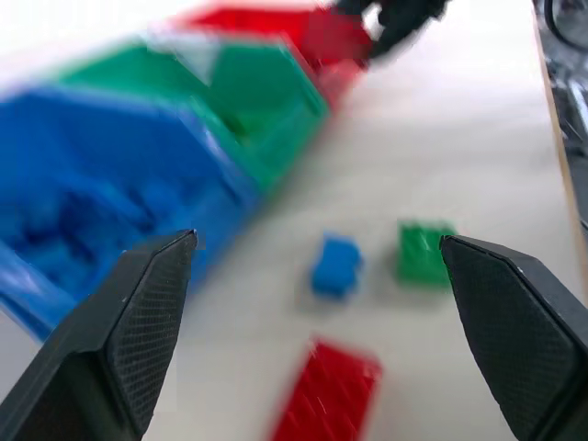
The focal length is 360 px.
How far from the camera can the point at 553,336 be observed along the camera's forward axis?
0.200 feet

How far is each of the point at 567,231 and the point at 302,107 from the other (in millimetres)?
194

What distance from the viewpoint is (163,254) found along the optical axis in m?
0.08

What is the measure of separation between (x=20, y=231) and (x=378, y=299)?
0.21 metres

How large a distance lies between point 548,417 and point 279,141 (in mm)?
210

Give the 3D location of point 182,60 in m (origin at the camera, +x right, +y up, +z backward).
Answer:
(-0.102, 0.148, -0.328)

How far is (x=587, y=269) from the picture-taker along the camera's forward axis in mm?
193

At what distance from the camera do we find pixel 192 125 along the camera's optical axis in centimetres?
20.0

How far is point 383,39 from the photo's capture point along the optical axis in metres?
0.27

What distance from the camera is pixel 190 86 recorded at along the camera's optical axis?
13.20 inches

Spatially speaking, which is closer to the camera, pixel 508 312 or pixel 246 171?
pixel 508 312

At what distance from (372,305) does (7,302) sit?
17.3cm

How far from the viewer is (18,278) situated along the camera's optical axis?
0.15 meters

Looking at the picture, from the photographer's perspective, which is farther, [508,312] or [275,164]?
[275,164]

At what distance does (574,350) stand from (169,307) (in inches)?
2.99

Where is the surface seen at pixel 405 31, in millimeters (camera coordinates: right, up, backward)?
(82, 140, -264)

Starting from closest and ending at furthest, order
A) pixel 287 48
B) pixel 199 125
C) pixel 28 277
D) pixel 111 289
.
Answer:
pixel 111 289 → pixel 28 277 → pixel 199 125 → pixel 287 48

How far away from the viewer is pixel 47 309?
5.73 inches

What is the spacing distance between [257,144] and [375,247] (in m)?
0.10

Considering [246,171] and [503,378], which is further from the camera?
[246,171]

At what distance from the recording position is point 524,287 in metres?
0.07

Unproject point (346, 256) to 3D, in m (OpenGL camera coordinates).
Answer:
(0.030, -0.020, -0.204)

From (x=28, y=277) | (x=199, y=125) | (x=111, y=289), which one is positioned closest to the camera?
(x=111, y=289)
